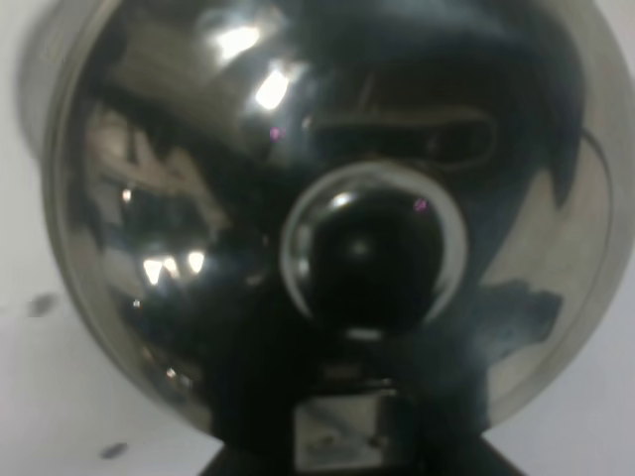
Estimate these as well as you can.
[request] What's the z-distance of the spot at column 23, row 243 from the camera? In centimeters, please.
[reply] It's roughly 21.0 centimeters from the lens.
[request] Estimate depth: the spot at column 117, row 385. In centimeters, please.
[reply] Roughly 26.3 centimeters from the viewpoint.
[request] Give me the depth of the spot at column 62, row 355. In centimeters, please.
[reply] Estimated at 24.0 centimeters.
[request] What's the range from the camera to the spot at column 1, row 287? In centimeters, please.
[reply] Close to 21.3 centimeters.
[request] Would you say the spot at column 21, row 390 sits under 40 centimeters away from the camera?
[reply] yes
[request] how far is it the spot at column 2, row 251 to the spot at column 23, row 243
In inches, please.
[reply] 0.3 inches
